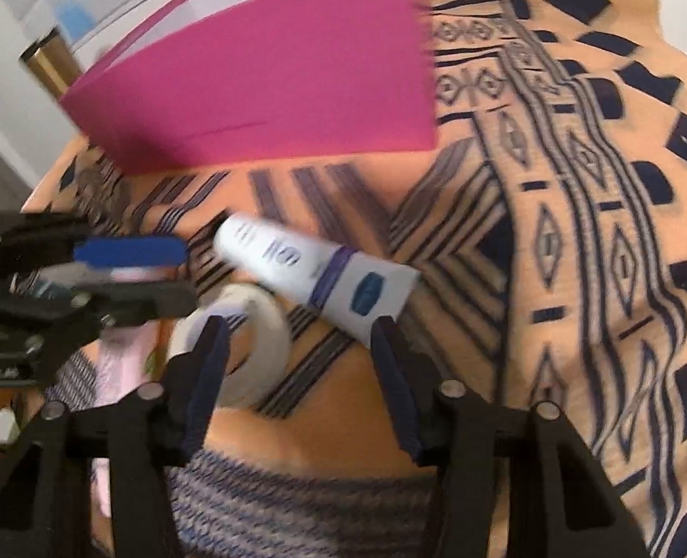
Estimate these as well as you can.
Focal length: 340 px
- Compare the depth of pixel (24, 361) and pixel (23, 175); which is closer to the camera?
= pixel (24, 361)
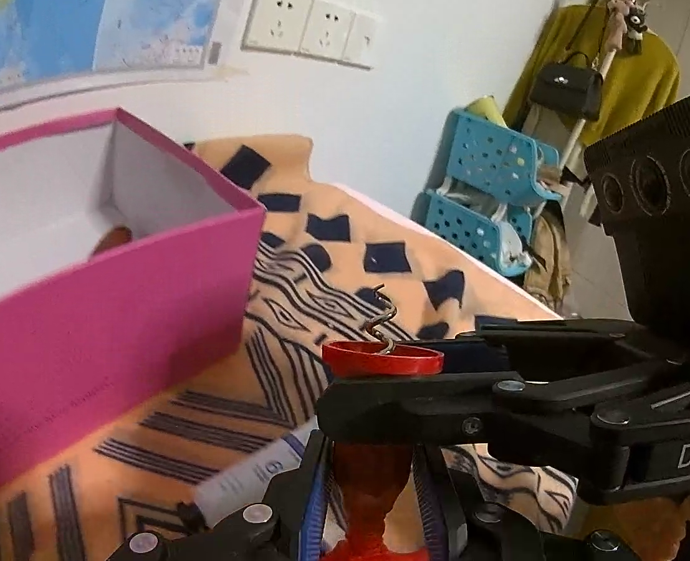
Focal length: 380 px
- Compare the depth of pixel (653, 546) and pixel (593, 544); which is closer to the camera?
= pixel (593, 544)
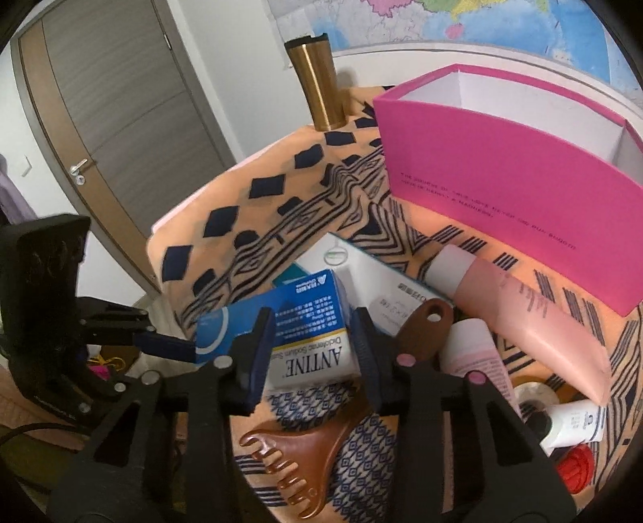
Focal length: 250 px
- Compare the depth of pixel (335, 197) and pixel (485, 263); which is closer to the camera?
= pixel (485, 263)
